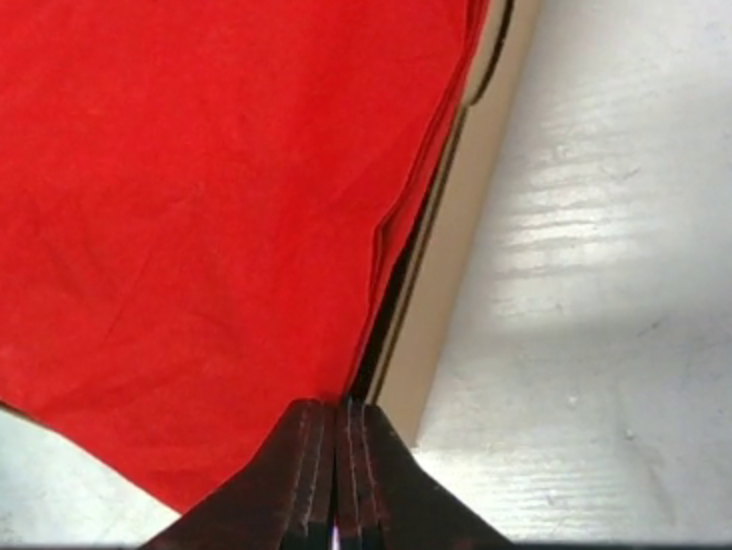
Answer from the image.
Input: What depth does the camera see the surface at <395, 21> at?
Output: Estimated at 17.0 centimetres.
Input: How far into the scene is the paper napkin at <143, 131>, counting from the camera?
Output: The paper napkin at <143, 131> sits about 19.7 centimetres away.
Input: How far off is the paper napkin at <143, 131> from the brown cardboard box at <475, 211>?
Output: The distance is about 8.5 centimetres.
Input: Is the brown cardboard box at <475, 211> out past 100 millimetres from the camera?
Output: Yep.
